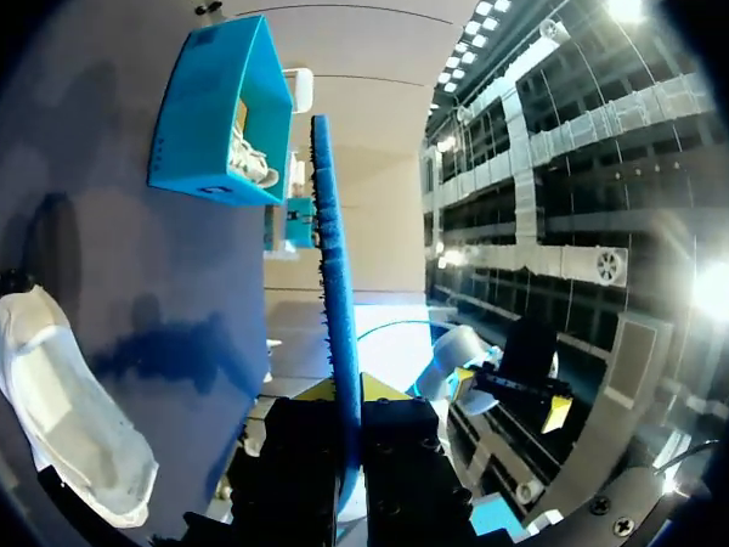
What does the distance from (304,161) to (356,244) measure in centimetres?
100.1

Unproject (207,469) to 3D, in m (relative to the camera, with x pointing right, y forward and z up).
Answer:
(-0.337, 0.356, -0.430)

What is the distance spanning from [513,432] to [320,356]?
14.879 feet

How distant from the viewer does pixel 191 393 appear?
0.376m

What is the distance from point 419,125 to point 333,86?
3.096 feet

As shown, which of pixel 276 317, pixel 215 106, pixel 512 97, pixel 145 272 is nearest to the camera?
pixel 215 106

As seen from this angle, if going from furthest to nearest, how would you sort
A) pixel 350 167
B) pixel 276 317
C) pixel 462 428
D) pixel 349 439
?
pixel 462 428 > pixel 350 167 > pixel 276 317 > pixel 349 439

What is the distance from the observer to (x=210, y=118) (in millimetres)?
249

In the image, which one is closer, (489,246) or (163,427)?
(163,427)

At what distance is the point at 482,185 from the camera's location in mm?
5216

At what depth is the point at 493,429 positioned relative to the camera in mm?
4307

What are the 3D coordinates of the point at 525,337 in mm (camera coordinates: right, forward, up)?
(190, 253, -74)

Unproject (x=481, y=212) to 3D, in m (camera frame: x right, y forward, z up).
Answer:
(2.761, 5.482, 1.435)

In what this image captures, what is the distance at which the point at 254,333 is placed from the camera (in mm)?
822

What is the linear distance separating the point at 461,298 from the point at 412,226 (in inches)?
171.09

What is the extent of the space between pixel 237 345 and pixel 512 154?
18.225ft

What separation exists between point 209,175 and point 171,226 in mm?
149

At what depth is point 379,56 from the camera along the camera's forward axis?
5.113 ft

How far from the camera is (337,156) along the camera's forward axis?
7.842 feet

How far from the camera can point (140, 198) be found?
242mm

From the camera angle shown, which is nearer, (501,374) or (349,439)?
(349,439)

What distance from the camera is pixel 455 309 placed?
240.30 inches

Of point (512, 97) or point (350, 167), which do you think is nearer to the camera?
point (350, 167)
